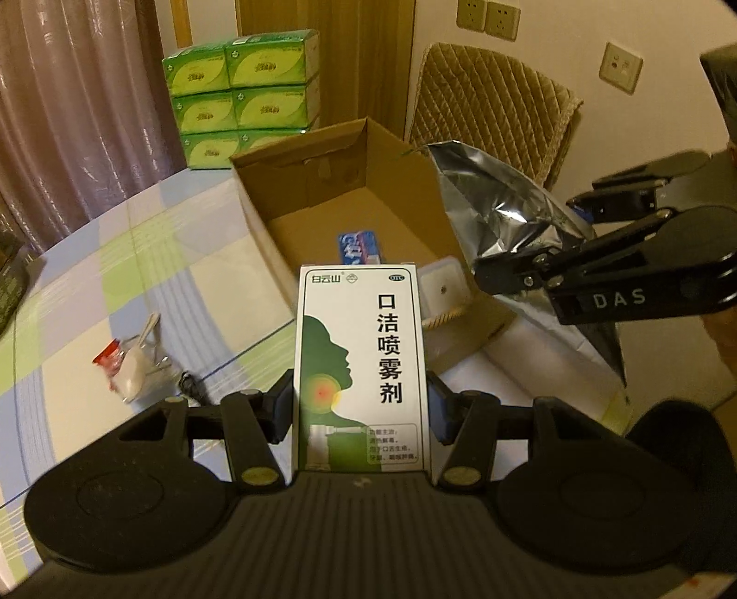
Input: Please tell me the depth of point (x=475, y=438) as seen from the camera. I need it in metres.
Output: 0.075 metres
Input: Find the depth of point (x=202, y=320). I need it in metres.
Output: 0.402 metres
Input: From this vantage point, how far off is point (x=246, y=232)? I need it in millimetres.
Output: 499 millimetres
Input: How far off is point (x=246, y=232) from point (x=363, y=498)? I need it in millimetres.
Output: 500 millimetres
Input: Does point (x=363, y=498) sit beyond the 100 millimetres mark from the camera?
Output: Nope
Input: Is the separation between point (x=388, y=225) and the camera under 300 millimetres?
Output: Nope
